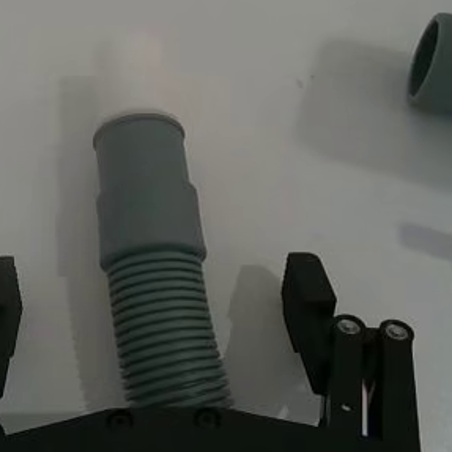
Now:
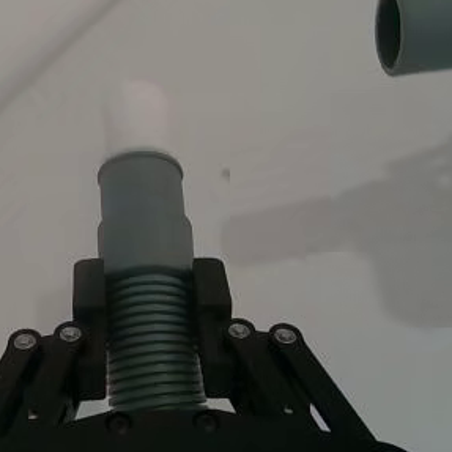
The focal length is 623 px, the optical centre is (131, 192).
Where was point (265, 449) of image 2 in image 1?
on the gripper
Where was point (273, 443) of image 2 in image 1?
on the gripper
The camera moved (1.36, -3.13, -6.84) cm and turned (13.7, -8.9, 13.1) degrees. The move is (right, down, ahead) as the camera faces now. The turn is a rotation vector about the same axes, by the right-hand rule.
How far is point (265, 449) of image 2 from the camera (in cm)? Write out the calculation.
Same point in image 1: it moves with the camera, so can't triangulate
Estimated depth ≈ 9.7 cm
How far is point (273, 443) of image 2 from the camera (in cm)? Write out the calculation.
Same point in image 1: it moves with the camera, so can't triangulate
Estimated depth ≈ 9.8 cm
